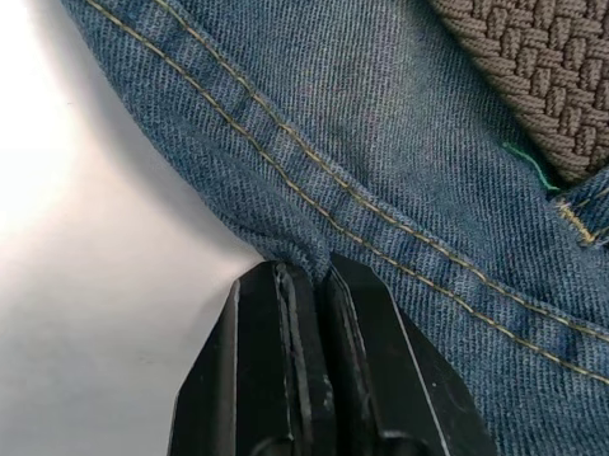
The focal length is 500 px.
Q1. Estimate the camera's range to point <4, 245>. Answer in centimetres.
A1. Somewhere near 8.7 centimetres.

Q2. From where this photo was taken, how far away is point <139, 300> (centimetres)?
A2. Its depth is about 9.3 centimetres.

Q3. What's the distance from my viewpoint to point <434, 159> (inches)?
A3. 4.1 inches from the camera.

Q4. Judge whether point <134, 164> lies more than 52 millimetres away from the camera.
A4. yes

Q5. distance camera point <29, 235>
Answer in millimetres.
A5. About 88 millimetres.

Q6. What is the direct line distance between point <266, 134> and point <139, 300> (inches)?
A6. About 1.6 inches, straight-line.

